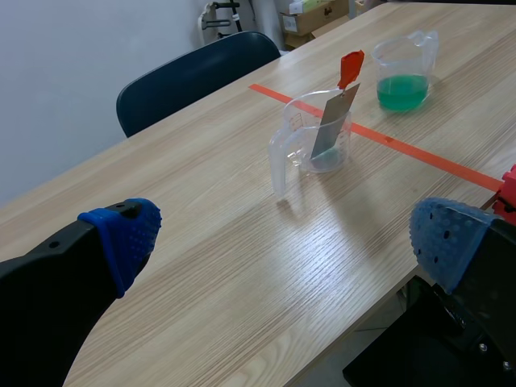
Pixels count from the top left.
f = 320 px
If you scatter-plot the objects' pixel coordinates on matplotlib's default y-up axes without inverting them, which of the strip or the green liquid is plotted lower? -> the green liquid
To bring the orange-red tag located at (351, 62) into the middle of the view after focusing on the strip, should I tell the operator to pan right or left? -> left
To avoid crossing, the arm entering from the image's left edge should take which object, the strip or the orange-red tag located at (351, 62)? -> the orange-red tag
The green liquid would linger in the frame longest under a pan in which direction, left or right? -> right
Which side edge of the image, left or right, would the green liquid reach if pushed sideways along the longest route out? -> left
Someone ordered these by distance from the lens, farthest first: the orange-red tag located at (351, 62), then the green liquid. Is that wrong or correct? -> wrong
